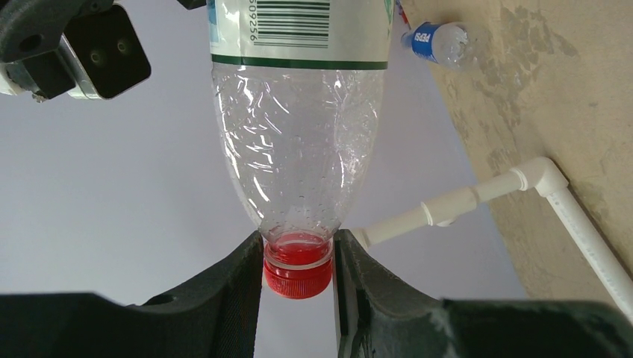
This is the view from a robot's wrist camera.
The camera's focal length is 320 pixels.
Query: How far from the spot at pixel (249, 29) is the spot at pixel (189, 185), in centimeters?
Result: ~63 centimeters
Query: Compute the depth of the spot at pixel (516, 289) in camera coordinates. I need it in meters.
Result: ~0.67 meters
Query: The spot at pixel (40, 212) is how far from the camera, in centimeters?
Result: ~69 centimeters
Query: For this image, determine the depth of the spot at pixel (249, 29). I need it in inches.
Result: ~4 inches
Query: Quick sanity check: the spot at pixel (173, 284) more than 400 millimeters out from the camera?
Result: yep
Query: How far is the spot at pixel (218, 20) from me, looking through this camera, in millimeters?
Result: ~104 millimeters
